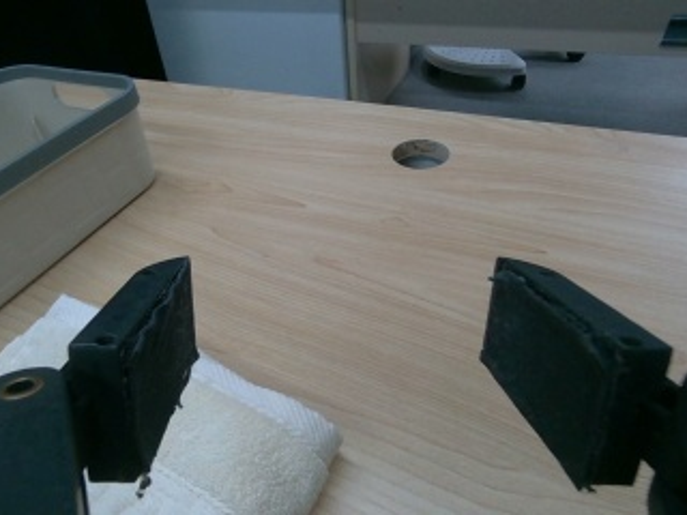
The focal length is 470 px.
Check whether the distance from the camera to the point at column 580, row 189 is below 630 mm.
Yes
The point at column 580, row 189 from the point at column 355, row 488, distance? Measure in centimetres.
27.8 cm
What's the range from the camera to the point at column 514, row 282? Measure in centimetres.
9.2 cm
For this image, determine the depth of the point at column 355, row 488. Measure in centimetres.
21.0 cm
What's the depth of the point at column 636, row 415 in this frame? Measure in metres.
0.070 m
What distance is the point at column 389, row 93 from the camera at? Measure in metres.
1.829 m
